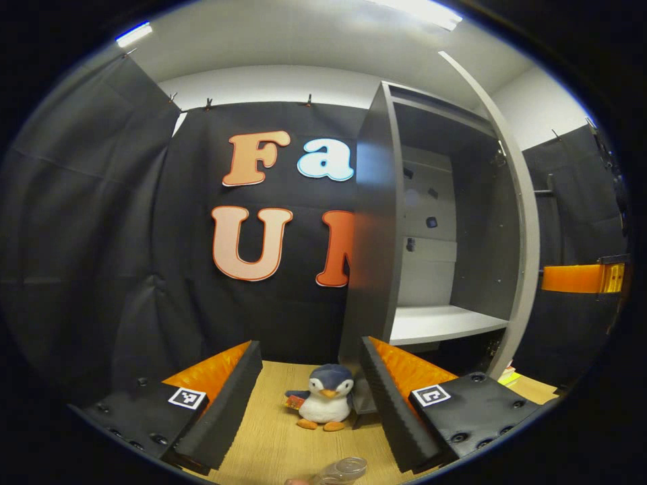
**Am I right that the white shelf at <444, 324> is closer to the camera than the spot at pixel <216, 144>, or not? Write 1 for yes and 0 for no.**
1

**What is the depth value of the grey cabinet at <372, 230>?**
46.9 centimeters

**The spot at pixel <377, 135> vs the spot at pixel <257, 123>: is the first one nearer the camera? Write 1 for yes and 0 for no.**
1

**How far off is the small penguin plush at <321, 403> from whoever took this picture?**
35.9 centimeters

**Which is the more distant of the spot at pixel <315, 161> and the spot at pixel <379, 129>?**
the spot at pixel <315, 161>

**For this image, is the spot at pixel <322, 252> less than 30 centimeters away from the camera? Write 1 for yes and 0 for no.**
0

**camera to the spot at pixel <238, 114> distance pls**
82.9 centimeters

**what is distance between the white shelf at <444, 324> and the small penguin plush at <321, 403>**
34.5 centimeters

